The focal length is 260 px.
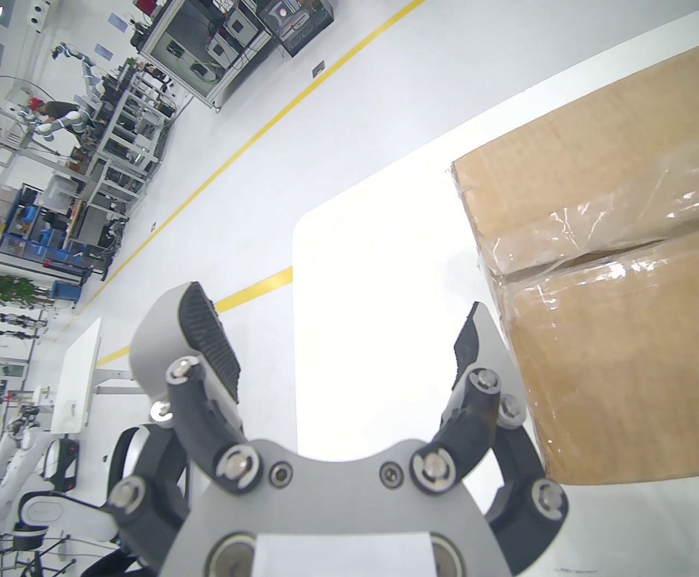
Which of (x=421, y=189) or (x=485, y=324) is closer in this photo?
(x=485, y=324)

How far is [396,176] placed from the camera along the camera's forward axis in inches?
18.06

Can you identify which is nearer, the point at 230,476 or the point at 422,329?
the point at 230,476

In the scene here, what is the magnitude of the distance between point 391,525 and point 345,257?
44.1cm

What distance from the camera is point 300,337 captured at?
1.621ft

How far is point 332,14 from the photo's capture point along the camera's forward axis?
201.1 centimetres

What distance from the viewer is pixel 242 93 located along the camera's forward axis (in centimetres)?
267.7

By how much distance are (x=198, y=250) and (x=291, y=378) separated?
1600 mm

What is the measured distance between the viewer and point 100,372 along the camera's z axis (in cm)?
132.8

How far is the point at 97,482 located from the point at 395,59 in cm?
433.4

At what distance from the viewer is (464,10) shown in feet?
4.117

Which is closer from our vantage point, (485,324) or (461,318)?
(485,324)

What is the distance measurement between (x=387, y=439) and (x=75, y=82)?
21.444 feet

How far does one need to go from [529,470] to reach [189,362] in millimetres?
104

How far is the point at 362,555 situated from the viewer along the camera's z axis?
0.157ft

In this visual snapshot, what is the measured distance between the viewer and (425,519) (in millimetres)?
53

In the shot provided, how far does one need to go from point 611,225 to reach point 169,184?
4.190 m

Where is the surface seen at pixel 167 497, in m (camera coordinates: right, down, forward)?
(-0.046, 0.055, 0.065)

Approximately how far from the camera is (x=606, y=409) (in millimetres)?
129

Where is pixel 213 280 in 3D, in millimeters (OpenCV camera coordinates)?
(-976, -85, 1979)

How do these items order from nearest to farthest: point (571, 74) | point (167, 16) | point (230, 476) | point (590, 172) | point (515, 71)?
point (230, 476) < point (590, 172) < point (571, 74) < point (515, 71) < point (167, 16)

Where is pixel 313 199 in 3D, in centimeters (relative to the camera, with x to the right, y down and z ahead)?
(-16.5, -54.3, 154.8)

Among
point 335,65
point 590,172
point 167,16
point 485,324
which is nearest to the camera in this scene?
point 485,324
